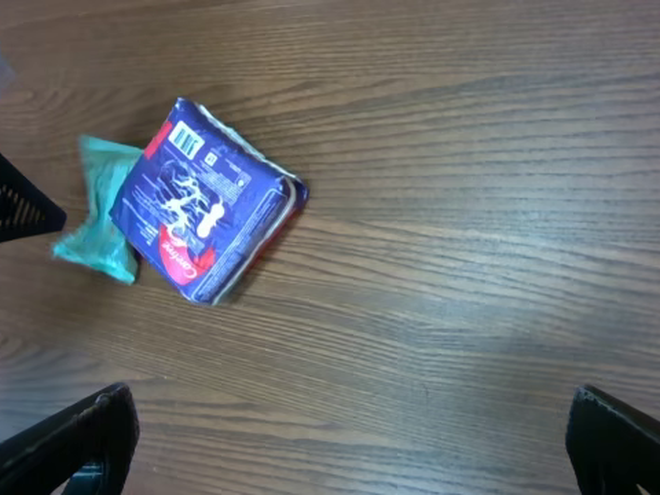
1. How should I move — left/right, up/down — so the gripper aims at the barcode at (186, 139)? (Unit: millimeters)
Left: 133 millimeters, then up: 0 millimeters
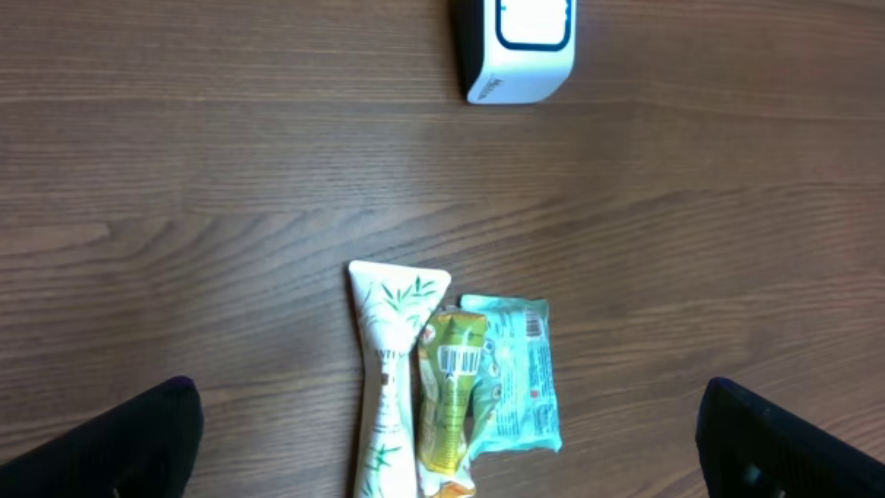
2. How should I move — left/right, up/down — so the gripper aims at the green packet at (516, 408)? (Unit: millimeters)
Right: 59 millimeters, then down: 212 millimeters
